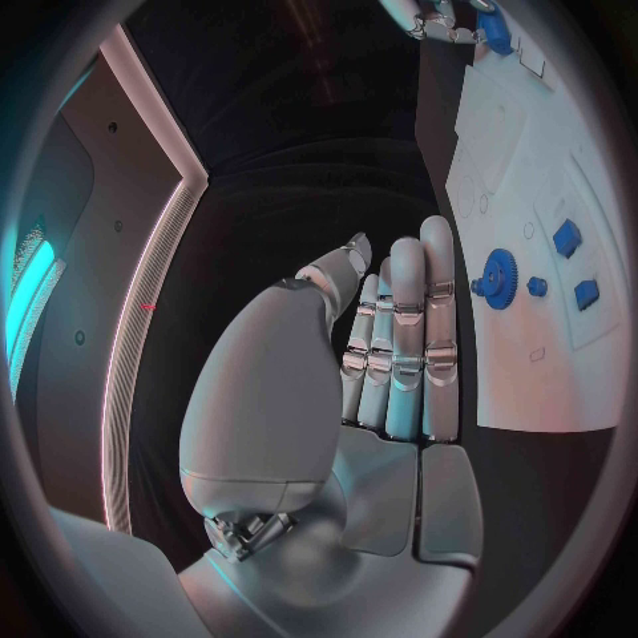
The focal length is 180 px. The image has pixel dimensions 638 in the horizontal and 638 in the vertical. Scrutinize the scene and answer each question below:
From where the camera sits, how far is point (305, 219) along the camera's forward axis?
2.573ft

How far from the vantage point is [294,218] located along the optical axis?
2.635ft

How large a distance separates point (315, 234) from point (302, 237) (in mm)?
60

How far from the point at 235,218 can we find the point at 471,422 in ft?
3.932

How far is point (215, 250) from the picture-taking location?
2.953ft

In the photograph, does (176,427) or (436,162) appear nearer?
(436,162)

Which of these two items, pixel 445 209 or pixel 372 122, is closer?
pixel 445 209

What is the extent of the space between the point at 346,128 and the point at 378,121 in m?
0.202

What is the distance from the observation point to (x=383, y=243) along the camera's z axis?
2.162ft

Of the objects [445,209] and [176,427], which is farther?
[176,427]

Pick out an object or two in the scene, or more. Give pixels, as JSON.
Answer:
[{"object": "gear", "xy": [499, 278]}]

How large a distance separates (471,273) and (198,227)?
1.443 metres

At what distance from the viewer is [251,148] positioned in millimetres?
1082

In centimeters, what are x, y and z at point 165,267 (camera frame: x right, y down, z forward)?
(-114.3, -30.1, 100.8)

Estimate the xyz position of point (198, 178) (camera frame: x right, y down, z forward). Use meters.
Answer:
(-1.061, -0.972, 1.164)

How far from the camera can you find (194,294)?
2.802 ft

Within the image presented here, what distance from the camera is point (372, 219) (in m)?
0.700

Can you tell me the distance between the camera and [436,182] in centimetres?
35.6
